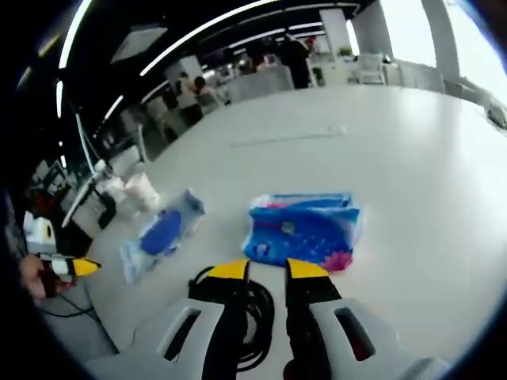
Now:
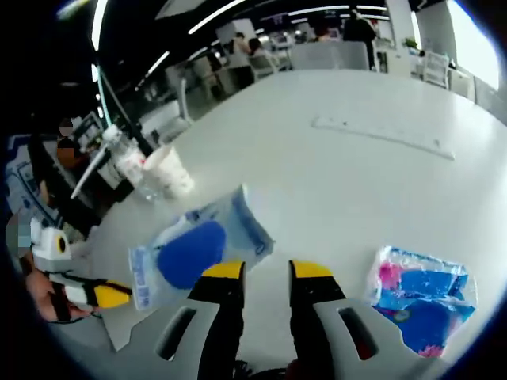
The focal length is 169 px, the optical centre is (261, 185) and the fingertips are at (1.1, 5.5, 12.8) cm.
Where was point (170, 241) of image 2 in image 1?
[148, 231]
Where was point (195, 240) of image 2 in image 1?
[164, 223]
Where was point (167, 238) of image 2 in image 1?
[146, 230]
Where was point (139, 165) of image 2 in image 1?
[122, 187]
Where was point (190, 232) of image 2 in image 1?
[160, 221]
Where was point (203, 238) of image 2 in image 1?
[169, 221]
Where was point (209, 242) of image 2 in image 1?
[172, 221]
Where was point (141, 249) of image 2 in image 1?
[129, 243]
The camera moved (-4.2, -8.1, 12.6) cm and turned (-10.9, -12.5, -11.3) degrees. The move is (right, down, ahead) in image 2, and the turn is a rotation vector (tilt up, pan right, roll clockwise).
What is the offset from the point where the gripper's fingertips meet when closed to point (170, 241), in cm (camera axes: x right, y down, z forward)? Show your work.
Same point in image 1: (148, 231)
Lens distortion: large, but it has little effect on this depth
With the camera's turn undone = (148, 231) rotated by (10.9, 12.5, 11.3) degrees = (194, 178)
Parallax in y = 178 - 241 = -63 px
Pixels from centre = 178 - 185 = -7 px
Depth = (focal length * move down - pixels from centre * move ahead) / parallax = (169 * (-8.1) - (-7) * 12.6) / (-63) = (-1368.9 - (-88.2)) / (-63) = -1280.7 / (-63) = 20.3 cm
Right of the camera: about -12.7 cm
Down from the camera: about 7.9 cm
Offset = (right, down, depth) - fingertips = (-12.7, 7.9, 20.3) - (1.1, 5.5, 12.8) = (-13.8, 2.4, 7.5) cm
Would the fingertips close on that exact spot? no
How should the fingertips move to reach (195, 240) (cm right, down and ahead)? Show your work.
Same point in image 1: (164, 223)
Lens distortion: large, but it has little effect on this depth
With the camera's turn undone = (164, 223) rotated by (10.9, 12.5, 11.3) degrees = (207, 174)
Parallax in y = 174 - 240 = -66 px
Pixels from centre = 174 - 185 = -11 px
Depth = (focal length * move down - pixels from centre * move ahead) / parallax = (169 * (-8.1) - (-11) * 12.6) / (-66) = (-1368.9 - (-138.6)) / (-66) = -1230.3 / (-66) = 18.6 cm
Right of the camera: about -8.0 cm
Down from the camera: about 6.6 cm
Offset = (right, down, depth) - fingertips = (-8.0, 6.6, 18.6) - (1.1, 5.5, 12.8) = (-9.1, 1.1, 5.8) cm
Would the fingertips close on that exact spot? no
